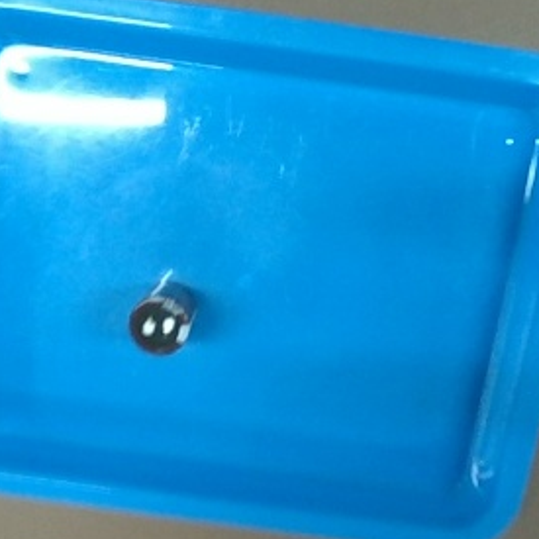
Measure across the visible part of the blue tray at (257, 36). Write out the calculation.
Physical size ≈ 26.4 cm
Opposite edges: (211, 523), (279, 18)
Size in pixels = √((279 − 211)² + (523 − 18)²) = 510 px
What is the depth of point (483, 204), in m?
0.402
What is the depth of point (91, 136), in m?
0.397
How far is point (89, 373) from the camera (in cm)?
43.2
